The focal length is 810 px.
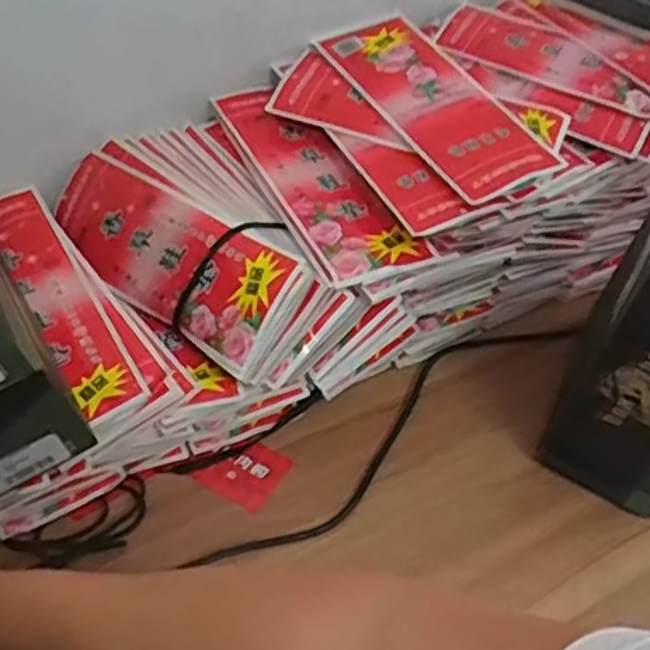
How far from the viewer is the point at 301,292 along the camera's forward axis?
733mm

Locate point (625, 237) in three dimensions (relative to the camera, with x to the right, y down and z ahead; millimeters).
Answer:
(356, -103, 951)

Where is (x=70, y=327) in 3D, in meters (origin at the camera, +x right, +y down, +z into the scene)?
(-0.234, 0.003, 0.749)

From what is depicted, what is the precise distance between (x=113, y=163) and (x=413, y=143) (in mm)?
310

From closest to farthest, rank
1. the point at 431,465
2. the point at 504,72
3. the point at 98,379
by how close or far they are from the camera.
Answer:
the point at 98,379 → the point at 431,465 → the point at 504,72

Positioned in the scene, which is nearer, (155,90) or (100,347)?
(100,347)

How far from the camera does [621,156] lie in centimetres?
83.0

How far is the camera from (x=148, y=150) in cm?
86.6

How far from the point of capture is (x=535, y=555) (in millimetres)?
765

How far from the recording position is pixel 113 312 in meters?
0.758

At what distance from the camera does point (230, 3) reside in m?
0.858

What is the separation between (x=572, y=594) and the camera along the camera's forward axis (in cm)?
75.4

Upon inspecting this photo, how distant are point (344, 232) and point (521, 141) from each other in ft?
0.667

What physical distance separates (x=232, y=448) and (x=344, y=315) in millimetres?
180

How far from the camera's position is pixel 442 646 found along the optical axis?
0.321m

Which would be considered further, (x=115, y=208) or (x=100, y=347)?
(x=115, y=208)

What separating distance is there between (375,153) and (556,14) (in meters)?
0.353

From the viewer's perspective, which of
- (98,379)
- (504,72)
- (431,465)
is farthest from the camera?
(504,72)

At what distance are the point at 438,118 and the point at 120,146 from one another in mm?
333

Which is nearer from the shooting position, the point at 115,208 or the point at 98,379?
the point at 98,379

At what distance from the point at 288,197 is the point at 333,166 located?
6.5cm

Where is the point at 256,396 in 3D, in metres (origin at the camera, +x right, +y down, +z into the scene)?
(-0.066, 0.069, 0.778)

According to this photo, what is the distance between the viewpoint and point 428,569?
2.404ft
